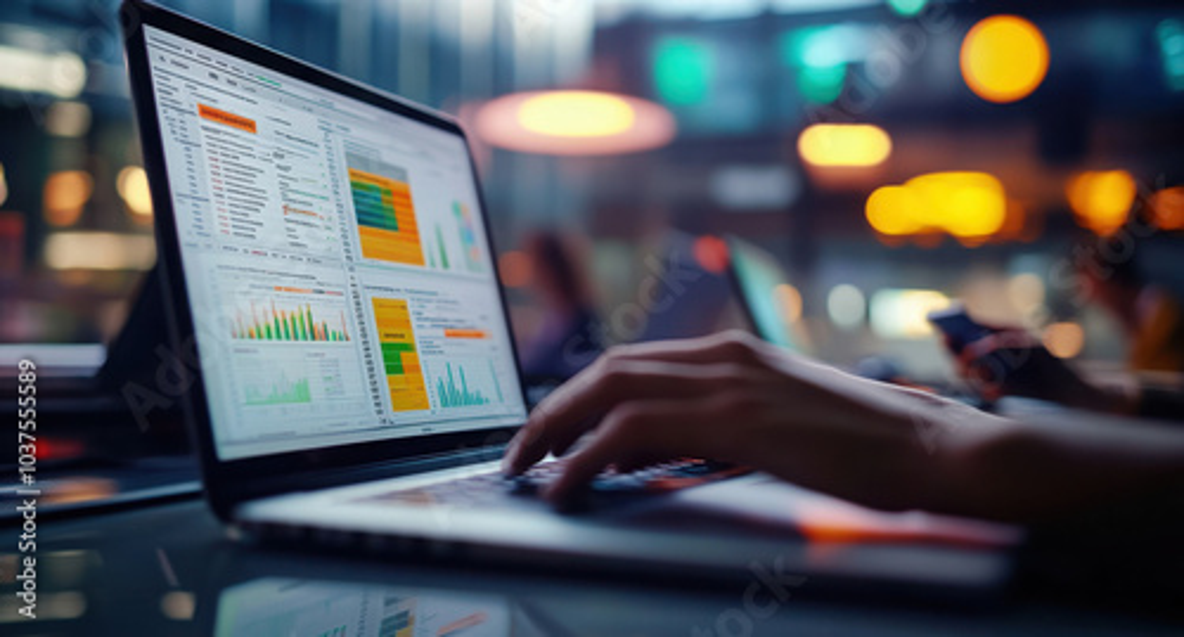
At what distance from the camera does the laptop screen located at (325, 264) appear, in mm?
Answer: About 571 mm from the camera.
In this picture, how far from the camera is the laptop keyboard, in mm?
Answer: Looks like 551 mm.
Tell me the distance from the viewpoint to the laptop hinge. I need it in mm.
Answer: I'd estimate 546 mm.
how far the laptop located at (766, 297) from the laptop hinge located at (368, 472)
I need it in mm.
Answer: roughly 837 mm
